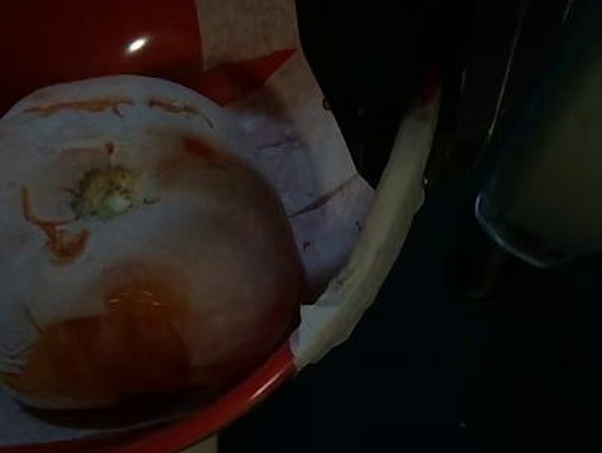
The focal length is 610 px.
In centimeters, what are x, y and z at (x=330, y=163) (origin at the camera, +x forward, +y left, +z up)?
(15.2, -0.8, 1.6)

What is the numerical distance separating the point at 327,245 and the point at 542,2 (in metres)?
0.091

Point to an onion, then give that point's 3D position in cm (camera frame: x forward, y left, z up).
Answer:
(121, 244), at (12.8, 3.6, -0.4)

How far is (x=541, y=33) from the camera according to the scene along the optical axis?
0.064 meters

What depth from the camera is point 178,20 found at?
0.586ft

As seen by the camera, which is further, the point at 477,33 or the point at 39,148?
the point at 39,148

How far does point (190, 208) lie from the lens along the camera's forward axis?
0.132 m

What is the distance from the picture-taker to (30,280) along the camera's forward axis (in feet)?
0.424

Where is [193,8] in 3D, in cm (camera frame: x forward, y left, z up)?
(17.7, 3.0, 6.2)

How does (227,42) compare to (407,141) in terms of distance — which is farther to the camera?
(227,42)

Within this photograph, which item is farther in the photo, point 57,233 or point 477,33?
point 57,233

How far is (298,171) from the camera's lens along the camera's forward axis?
0.161 metres

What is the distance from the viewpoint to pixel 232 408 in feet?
0.324

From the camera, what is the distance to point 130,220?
5.16 inches

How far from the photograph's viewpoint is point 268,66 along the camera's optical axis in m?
0.172

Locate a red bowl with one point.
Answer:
(180, 423)

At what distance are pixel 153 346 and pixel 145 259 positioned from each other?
0.057ft

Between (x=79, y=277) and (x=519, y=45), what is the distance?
0.097m
